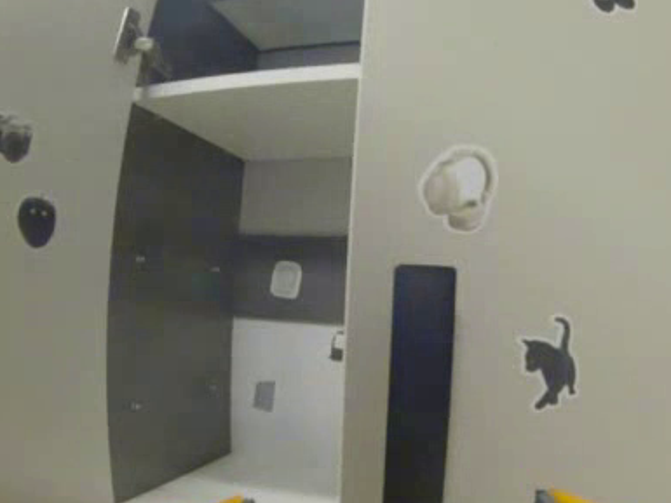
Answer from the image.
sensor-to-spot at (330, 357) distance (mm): 696
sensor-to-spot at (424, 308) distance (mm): 311
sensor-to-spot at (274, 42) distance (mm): 711
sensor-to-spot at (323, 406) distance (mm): 692
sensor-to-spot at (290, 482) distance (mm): 630
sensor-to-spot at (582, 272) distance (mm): 330
